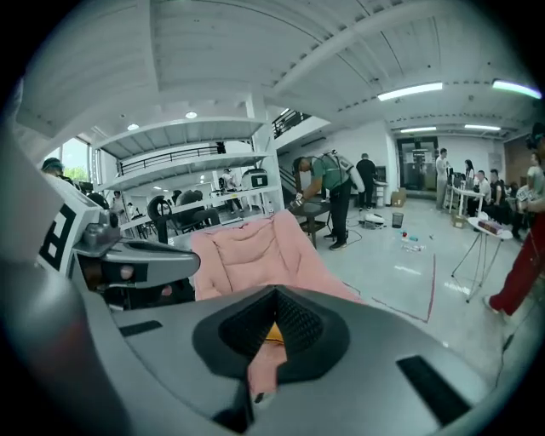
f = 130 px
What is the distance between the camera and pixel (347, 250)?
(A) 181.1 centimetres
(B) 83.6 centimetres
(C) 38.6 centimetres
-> A
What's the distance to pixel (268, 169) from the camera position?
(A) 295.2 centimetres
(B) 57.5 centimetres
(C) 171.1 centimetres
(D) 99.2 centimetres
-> C
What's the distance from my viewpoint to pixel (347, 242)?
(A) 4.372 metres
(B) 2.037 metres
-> B
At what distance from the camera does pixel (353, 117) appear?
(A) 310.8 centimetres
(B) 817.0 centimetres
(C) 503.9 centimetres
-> A
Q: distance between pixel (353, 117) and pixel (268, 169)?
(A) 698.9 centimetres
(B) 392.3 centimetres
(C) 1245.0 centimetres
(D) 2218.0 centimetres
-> B
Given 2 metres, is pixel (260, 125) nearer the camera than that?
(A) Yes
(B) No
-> A
